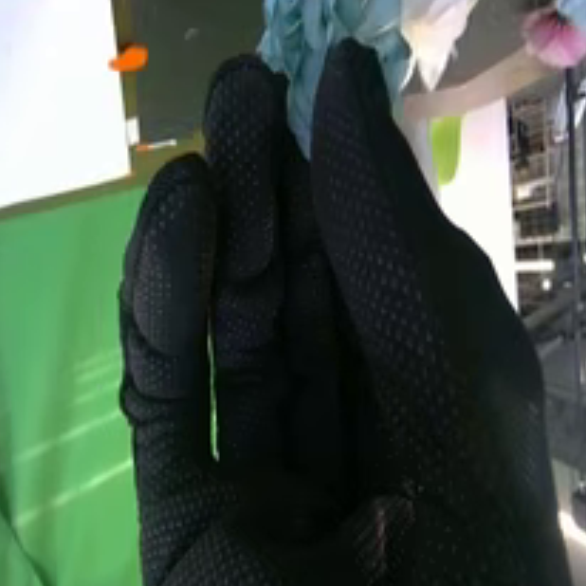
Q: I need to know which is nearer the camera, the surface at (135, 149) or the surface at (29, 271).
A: Of the two, the surface at (135, 149) and the surface at (29, 271), the one nearest the camera is the surface at (135, 149).
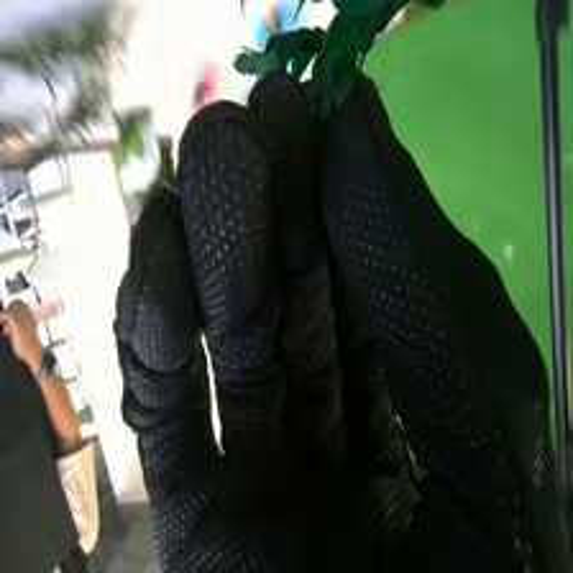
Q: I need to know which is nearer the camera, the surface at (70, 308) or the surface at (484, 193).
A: Of the two, the surface at (70, 308) and the surface at (484, 193), the one nearest the camera is the surface at (484, 193).
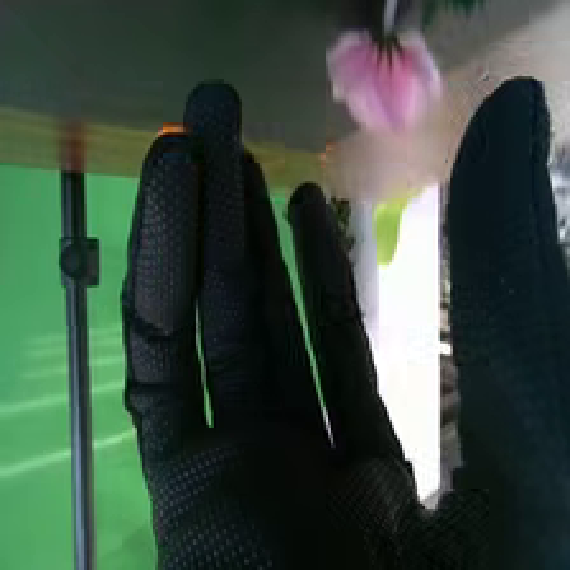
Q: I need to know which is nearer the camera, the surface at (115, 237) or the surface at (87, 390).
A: Of the two, the surface at (115, 237) and the surface at (87, 390), the one nearest the camera is the surface at (87, 390).
